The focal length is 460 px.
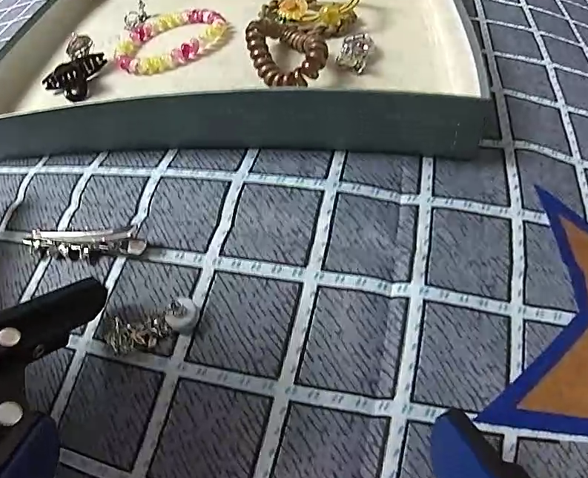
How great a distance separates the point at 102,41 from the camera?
0.286m

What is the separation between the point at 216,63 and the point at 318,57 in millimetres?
66

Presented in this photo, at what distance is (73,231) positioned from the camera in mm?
186

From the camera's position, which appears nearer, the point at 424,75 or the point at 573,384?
the point at 573,384

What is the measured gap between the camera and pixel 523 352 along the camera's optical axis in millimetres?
142

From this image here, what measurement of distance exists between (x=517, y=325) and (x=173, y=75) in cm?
21.6

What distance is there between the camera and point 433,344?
14.7cm

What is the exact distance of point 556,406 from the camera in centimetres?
13.0

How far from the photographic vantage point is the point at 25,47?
0.271 m

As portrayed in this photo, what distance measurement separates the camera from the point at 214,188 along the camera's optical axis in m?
0.191

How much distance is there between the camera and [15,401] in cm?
9.9

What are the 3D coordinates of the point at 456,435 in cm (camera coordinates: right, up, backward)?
(3.9, -4.4, -9.4)

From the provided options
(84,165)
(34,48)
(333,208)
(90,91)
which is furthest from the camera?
(34,48)

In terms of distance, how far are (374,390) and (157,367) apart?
7.5 cm

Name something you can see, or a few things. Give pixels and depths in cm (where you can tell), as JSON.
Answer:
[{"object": "silver spiked hair clip", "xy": [83, 246], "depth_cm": 18.2}, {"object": "grey tray", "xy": [224, 125], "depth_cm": 19.6}, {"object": "white bead", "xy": [182, 317], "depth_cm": 15.5}, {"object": "brown coil hair tie", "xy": [285, 56]}, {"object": "pink-and-yellow bead bracelet", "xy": [174, 40]}]

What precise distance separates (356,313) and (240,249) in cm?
5.1

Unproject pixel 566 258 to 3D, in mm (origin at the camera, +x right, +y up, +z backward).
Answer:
(111, -5, -161)

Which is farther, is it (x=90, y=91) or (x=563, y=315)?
(x=90, y=91)
